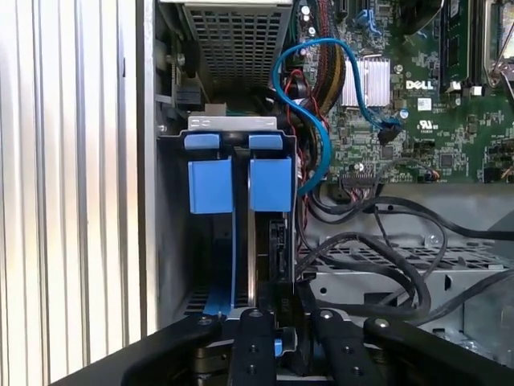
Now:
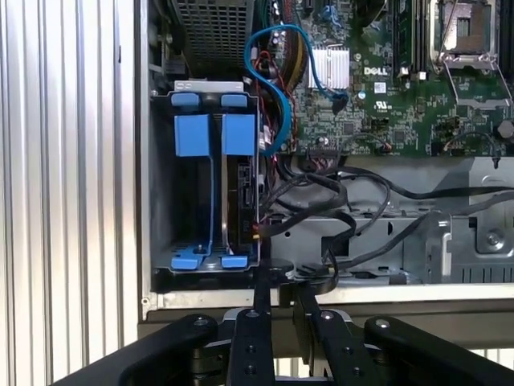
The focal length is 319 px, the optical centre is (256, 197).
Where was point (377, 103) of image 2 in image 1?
[421, 122]
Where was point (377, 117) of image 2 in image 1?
[420, 139]
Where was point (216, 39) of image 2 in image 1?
[237, 56]
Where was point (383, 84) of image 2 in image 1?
[428, 99]
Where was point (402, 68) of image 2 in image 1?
[453, 82]
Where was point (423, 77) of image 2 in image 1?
[478, 92]
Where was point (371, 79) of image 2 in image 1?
[414, 94]
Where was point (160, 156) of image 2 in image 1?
[170, 206]
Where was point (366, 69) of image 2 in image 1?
[408, 83]
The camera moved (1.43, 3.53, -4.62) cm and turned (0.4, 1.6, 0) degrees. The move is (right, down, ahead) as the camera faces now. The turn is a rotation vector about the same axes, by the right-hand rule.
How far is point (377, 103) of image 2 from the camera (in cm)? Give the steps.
In image 1: (421, 122)
Lens distortion: small
Corrected for the turn = (421, 122) rotated by (-0.4, -1.6, 0) degrees = (410, 125)
Parallax in x = 410 - 377 = 33 px
Pixels from centre = 410 - 256 = 154 px
Depth = (focal length * move right - pixels from centre * move ahead) / parallax = (319 * 1.43 - 154 * (-4.62)) / 33 = (456.17 - (-711.48)) / 33 = 1167.65 / 33 = 35.4 cm
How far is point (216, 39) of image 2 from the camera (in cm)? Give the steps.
In image 1: (237, 56)
Lens distortion: small
Corrected for the turn = (237, 56) rotated by (-0.4, -1.6, 0) degrees = (228, 58)
Parallax in y = 58 - 39 = 19 px
Pixels from centre = 58 - 197 = -139 px
Depth = (focal length * move down - pixels from centre * move ahead) / parallax = (319 * 3.53 - (-139) * (-4.62)) / 19 = (1126.07 - 642.18) / 19 = 483.89 / 19 = 25.5 cm
